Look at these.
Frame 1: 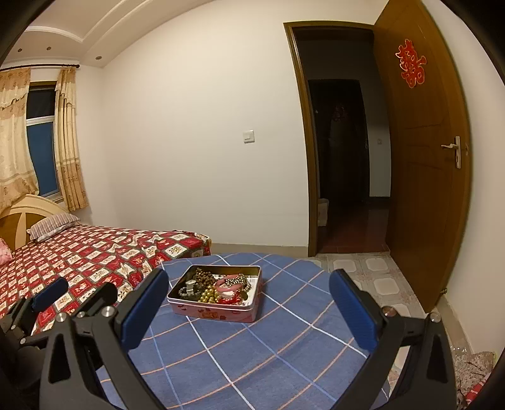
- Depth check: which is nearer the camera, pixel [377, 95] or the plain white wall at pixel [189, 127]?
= plain white wall at pixel [189, 127]
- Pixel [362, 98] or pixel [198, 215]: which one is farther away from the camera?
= pixel [362, 98]
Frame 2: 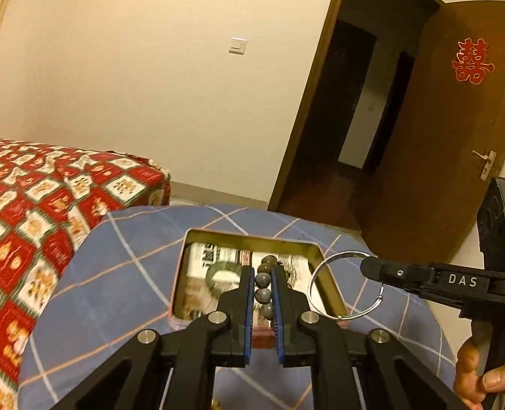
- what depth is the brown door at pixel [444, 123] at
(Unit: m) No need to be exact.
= 0.9
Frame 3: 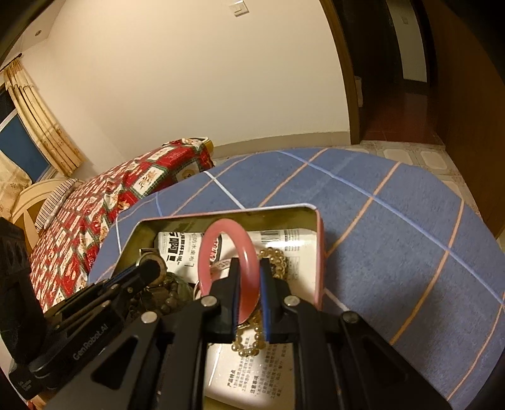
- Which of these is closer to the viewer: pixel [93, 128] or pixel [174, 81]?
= pixel [174, 81]
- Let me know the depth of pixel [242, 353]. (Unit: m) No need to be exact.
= 0.1
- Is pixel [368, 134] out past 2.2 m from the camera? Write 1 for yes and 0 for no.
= 0
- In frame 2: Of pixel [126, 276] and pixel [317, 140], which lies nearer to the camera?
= pixel [126, 276]
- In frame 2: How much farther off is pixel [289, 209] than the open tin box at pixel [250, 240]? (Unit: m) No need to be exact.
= 1.5
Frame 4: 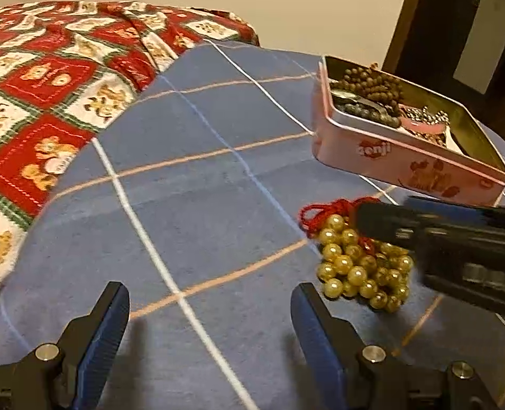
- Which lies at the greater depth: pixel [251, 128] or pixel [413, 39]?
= pixel [413, 39]
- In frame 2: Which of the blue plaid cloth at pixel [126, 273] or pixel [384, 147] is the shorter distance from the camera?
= blue plaid cloth at pixel [126, 273]
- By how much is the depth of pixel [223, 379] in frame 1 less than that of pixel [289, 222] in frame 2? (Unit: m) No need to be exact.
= 0.2
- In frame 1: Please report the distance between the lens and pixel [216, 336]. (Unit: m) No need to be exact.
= 0.3
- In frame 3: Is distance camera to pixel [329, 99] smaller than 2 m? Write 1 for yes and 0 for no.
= 1
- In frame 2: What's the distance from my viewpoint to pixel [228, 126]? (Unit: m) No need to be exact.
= 1.3
